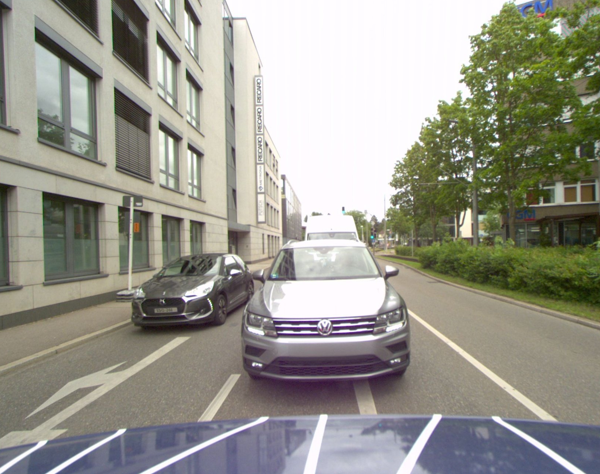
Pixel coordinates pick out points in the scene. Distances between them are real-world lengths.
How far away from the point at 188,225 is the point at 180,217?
846 mm

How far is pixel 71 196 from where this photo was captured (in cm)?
863

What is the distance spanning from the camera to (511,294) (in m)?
9.47

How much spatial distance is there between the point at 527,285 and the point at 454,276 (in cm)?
512

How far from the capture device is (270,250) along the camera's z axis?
39.1m

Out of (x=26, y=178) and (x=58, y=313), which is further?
(x=58, y=313)

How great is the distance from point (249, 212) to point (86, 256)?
761 inches

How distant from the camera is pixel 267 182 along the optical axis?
36950 mm

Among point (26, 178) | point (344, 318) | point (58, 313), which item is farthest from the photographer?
point (58, 313)

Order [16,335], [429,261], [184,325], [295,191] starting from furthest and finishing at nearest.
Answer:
[295,191] > [429,261] > [16,335] > [184,325]

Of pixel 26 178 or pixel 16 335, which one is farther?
pixel 26 178

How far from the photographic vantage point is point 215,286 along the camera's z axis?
690cm

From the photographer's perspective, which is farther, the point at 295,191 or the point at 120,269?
the point at 295,191

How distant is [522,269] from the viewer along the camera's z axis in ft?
30.0

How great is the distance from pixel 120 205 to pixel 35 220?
3.06 meters

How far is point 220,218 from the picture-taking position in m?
20.1

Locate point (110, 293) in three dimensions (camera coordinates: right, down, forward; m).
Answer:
(-5.32, 1.62, 9.96)

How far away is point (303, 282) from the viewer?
5683 millimetres

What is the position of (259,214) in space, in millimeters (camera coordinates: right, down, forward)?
(-3482, -2087, 31286)

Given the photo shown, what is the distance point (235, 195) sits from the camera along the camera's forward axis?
94.0 ft

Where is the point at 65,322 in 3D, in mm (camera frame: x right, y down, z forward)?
(-5248, 1938, 7992)

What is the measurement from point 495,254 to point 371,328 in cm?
897

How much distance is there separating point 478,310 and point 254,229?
75.6 ft
